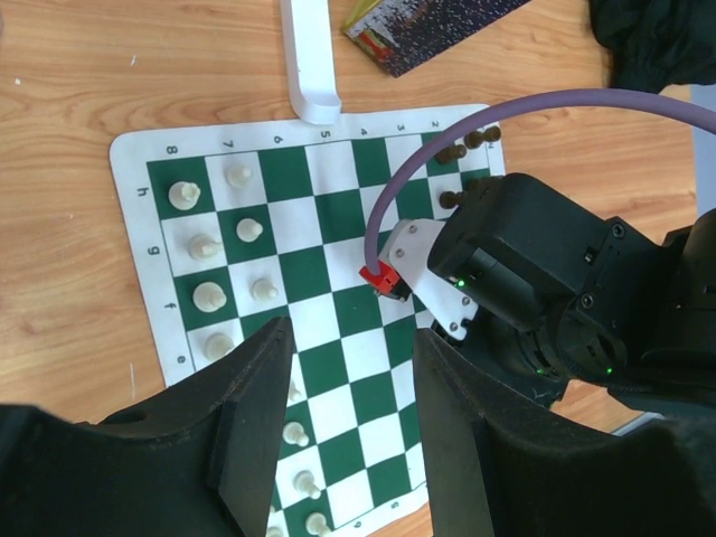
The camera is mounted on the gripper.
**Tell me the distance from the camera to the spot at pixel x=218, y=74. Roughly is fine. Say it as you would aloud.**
Thirty-two centimetres.

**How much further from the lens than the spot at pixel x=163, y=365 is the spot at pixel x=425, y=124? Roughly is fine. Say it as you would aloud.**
Ten centimetres.

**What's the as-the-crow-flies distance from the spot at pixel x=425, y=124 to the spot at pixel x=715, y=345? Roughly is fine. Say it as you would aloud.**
Thirty centimetres.

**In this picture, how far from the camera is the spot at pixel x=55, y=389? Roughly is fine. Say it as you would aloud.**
Twenty-eight centimetres.

